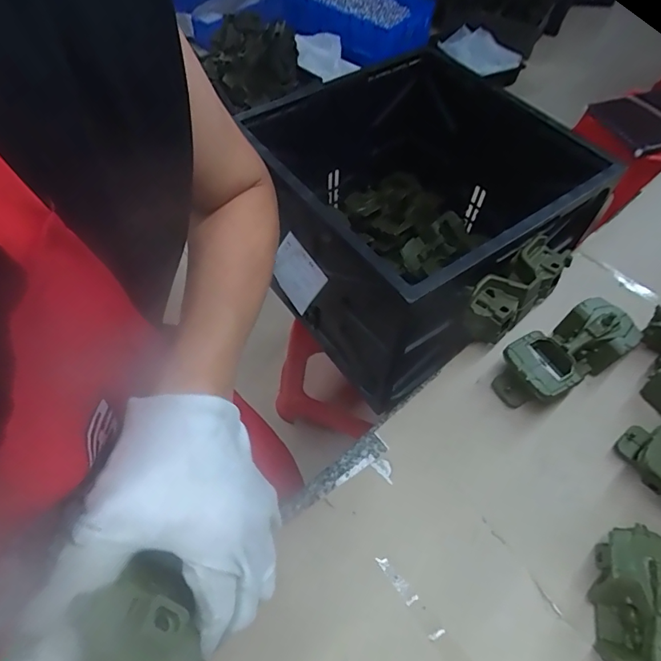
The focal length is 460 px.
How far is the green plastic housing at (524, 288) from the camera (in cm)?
60.2
